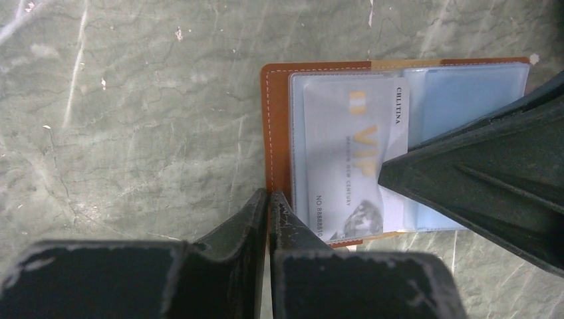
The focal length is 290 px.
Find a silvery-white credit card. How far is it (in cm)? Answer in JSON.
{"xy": [355, 109], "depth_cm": 14.4}
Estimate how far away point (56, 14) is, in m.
0.112
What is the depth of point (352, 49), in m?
0.146
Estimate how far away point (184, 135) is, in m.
0.136
